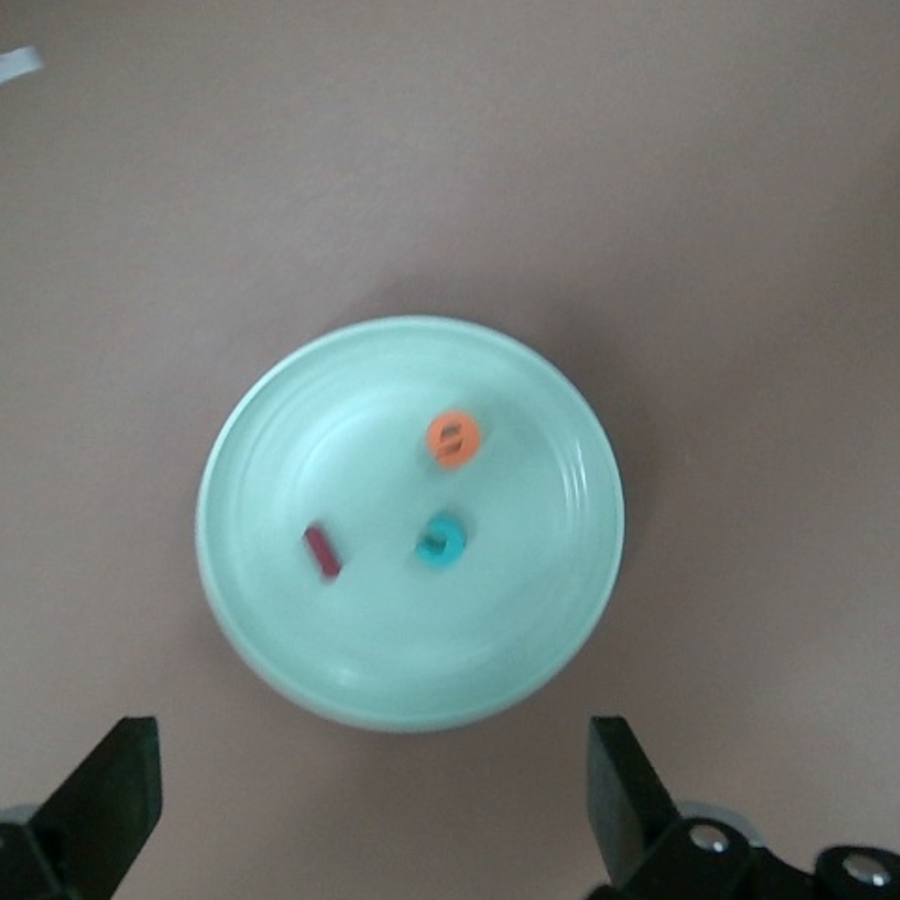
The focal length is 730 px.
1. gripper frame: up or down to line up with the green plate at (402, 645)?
Down
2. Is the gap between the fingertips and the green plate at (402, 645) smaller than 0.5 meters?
Yep
